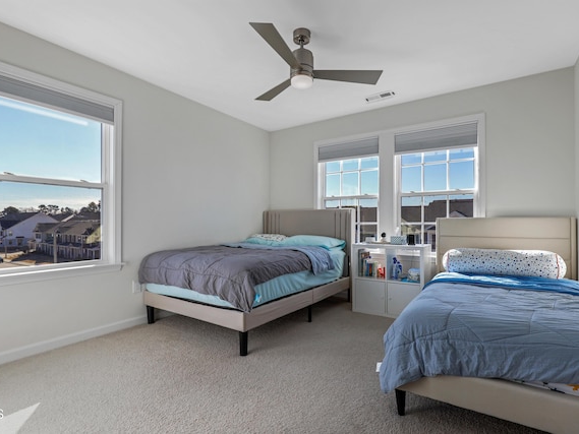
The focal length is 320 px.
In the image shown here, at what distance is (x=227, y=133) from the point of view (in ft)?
14.9

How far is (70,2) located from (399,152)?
3.53 m

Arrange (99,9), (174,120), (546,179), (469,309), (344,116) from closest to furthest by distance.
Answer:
(469,309)
(99,9)
(546,179)
(174,120)
(344,116)

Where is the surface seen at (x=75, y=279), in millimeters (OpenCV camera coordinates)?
(-1941, 565, 2929)

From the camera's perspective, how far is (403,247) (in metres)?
3.60

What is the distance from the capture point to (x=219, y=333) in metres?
3.07

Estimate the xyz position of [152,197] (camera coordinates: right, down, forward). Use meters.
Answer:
(-1.52, -0.21, 3.56)

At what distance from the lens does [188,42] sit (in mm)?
2695

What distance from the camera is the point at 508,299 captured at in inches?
78.4

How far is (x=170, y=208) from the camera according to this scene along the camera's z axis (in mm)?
3749

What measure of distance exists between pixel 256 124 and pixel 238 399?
3942 millimetres

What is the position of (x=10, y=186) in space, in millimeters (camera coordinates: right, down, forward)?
(-2272, -249, 2639)

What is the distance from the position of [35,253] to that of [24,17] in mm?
1860

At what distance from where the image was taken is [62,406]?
6.26ft

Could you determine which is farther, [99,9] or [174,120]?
[174,120]

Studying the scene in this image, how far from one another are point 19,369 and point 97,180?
170cm

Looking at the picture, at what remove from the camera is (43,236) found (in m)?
2.85

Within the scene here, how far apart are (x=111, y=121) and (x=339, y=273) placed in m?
3.02

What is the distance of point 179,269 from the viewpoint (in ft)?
9.84

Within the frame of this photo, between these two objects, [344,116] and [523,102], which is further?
[344,116]

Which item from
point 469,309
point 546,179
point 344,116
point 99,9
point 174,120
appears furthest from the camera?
point 344,116

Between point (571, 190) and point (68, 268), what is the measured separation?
4.79 metres
